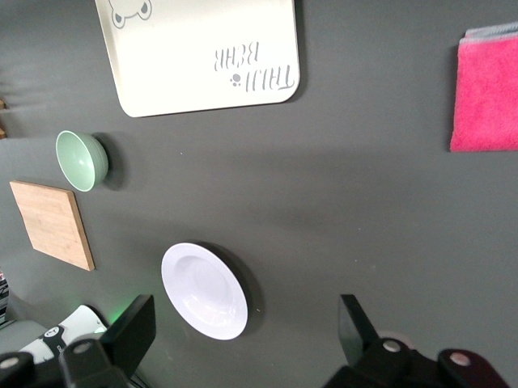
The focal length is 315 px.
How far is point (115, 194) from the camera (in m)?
0.731
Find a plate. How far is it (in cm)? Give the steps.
Position in the image: (204, 291)
Opposite edges: (172, 246), (236, 337)
Span in pixels = √((236 - 172)² + (337 - 246)²) = 111 px
True span ≈ 21.8 cm
Depth = focal length · true span / span in pixels = 315 · 21.8 / 111 = 61.9 cm
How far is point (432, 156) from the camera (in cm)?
37.2
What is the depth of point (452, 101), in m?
0.345
